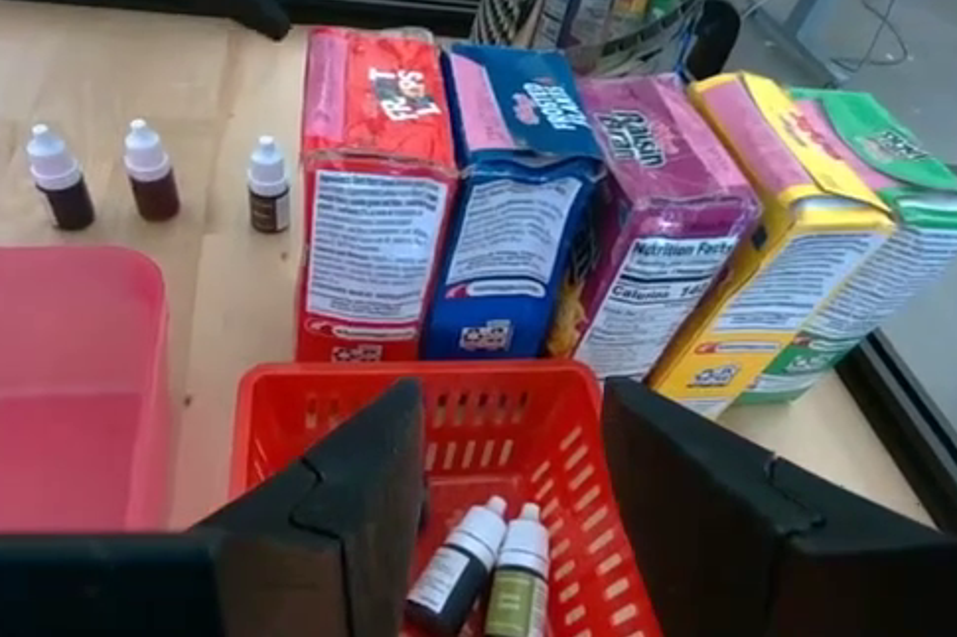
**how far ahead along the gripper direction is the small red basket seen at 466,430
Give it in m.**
about 0.095 metres

